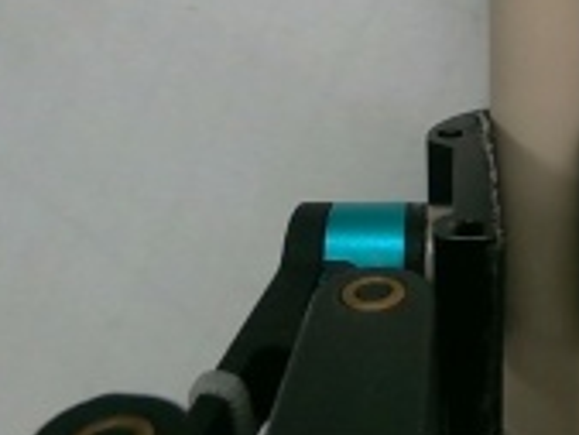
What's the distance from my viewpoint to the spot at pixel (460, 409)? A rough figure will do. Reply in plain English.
The camera is separated from the spot at pixel (460, 409) by 3 inches.
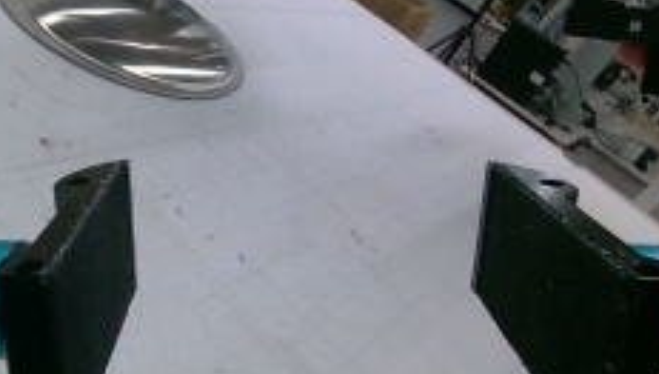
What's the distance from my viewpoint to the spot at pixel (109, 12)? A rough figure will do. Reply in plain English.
The camera is separated from the spot at pixel (109, 12) by 13 inches.
